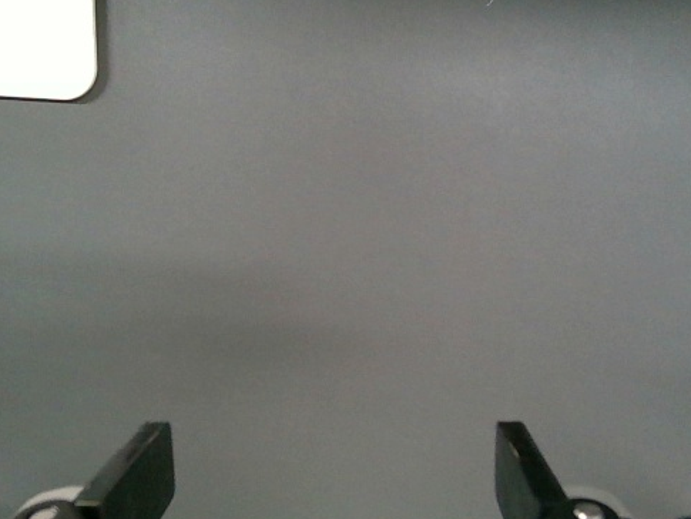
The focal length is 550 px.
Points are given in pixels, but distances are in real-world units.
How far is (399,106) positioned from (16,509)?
2.148 ft

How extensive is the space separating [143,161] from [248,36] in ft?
0.54

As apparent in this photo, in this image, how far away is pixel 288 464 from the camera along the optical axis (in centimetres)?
65.2

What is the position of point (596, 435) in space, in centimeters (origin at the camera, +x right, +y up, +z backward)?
(29.1, -20.4, -63.0)

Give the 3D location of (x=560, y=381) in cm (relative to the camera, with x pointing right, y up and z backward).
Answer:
(24.2, -13.7, -61.3)

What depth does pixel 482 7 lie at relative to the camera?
1.711 ft

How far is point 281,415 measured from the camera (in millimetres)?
636

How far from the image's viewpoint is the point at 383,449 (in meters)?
0.64

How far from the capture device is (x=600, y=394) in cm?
61.5

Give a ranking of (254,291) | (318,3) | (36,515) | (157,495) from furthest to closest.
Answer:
(254,291), (318,3), (157,495), (36,515)

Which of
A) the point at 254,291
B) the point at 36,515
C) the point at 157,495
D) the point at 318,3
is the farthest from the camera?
the point at 254,291

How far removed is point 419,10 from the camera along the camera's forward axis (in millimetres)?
522

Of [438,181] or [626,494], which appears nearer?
[438,181]

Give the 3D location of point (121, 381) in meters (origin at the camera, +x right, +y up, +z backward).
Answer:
(-0.253, -0.138, -0.632)

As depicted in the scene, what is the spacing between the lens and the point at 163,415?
643mm

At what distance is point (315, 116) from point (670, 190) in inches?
14.79

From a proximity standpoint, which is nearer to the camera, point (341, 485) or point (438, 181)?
point (438, 181)

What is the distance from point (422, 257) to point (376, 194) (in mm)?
82

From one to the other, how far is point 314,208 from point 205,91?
159mm

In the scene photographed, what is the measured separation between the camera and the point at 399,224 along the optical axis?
56.7cm

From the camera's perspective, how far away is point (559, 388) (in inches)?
24.20

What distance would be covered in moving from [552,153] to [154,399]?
514 mm

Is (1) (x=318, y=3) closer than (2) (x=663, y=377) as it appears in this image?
Yes
